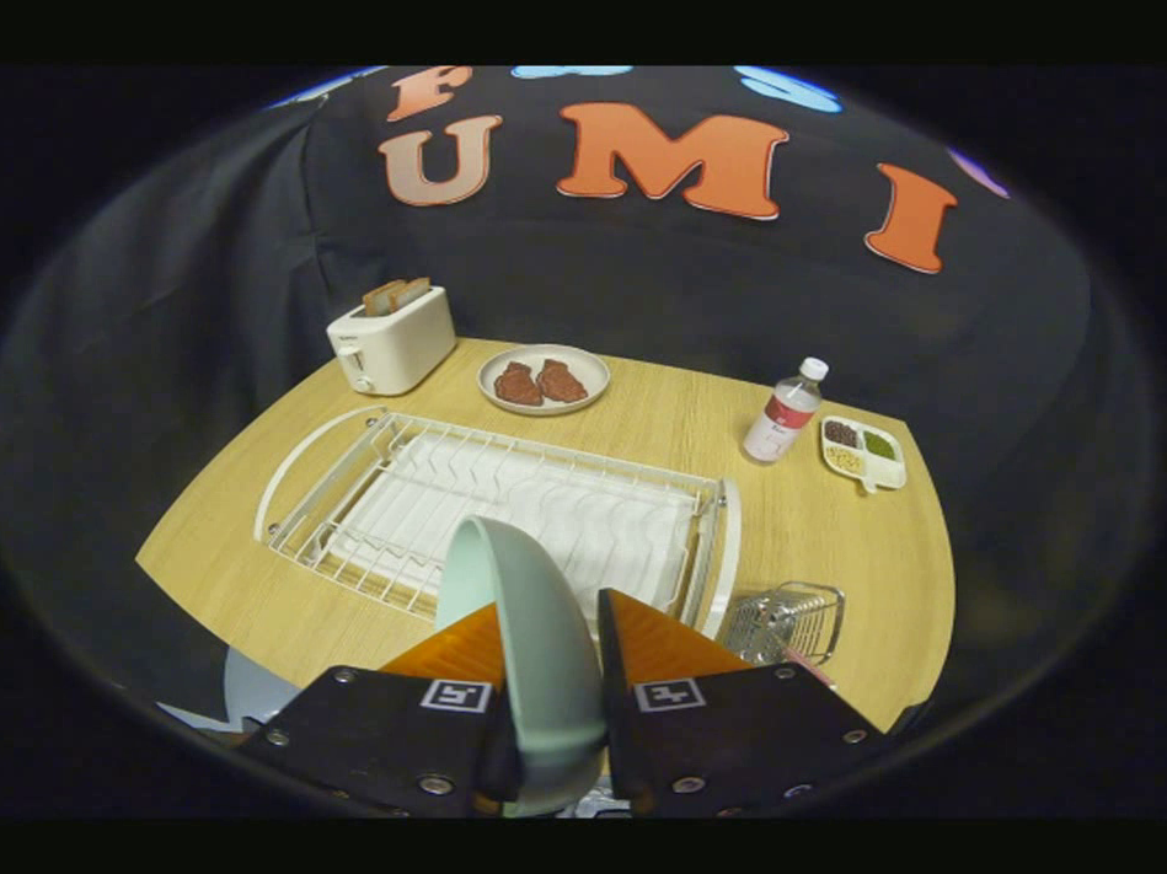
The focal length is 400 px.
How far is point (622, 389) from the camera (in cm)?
60.5
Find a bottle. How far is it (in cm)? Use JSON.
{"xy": [793, 403], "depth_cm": 40.7}
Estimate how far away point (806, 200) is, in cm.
36.9
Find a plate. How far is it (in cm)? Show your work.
Pixel: (585, 366)
Opposite edges: (477, 379), (609, 379)
Size in the image = 609 − 477 = 132 px
Real size ≈ 20.3 cm
Depth = focal length × real size ÷ size in the image = 400 × 20.3 ÷ 132 = 61.5 cm
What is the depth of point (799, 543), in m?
0.421
